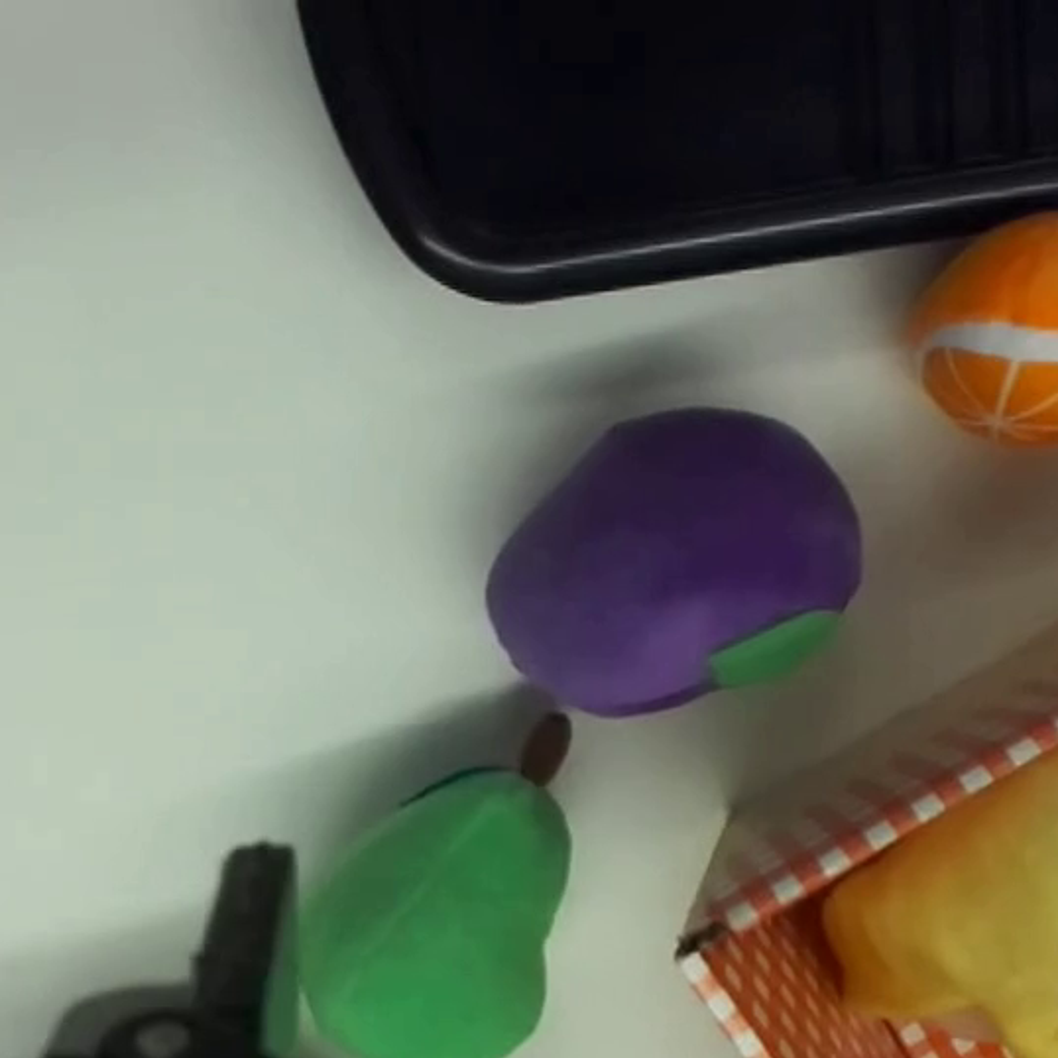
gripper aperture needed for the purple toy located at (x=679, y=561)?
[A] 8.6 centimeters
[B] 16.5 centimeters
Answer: [A] 8.6 centimeters
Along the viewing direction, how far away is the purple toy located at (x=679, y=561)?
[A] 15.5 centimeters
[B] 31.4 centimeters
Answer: [B] 31.4 centimeters
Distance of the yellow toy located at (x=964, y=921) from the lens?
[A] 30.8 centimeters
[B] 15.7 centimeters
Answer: [A] 30.8 centimeters
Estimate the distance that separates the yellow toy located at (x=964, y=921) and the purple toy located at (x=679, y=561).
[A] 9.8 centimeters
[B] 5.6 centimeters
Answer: [A] 9.8 centimeters
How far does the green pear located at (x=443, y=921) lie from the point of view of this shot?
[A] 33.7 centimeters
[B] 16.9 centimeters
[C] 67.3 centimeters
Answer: [A] 33.7 centimeters
